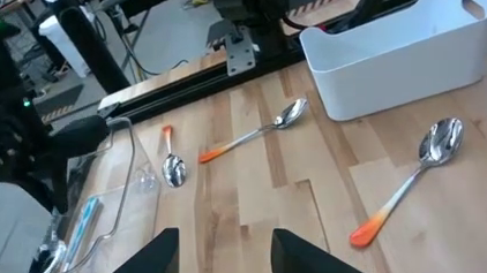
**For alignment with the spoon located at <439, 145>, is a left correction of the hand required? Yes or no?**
No.

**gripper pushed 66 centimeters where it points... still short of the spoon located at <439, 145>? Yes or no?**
No.

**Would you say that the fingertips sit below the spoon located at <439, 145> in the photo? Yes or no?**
Yes.

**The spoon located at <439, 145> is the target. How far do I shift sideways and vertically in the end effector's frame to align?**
Right: 23.6 centimeters, down: 4.0 centimeters.

